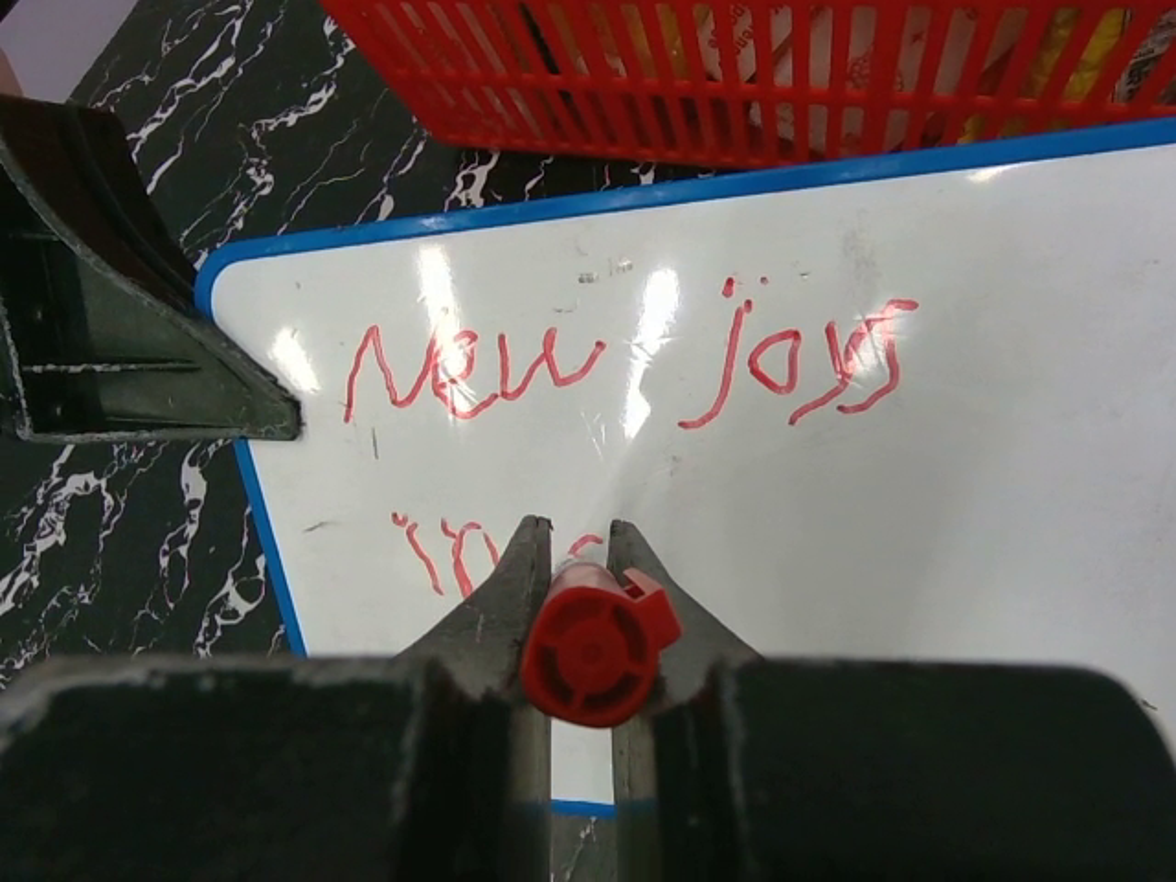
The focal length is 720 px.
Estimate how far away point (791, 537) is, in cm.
20.9
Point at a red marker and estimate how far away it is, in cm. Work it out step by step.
Position in the image: (598, 634)
Edge pixels: (536, 617), (657, 672)
Apparent span = √((657 - 536)² + (672 - 617)²) = 133 px
Physical span ≈ 1.5 cm
Depth = focal length · physical span / apparent span = 720 · 1.5 / 133 = 8.1 cm
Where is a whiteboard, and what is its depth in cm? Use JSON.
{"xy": [871, 386], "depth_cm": 19.1}
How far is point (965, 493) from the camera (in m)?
0.193
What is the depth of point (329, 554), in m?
0.252
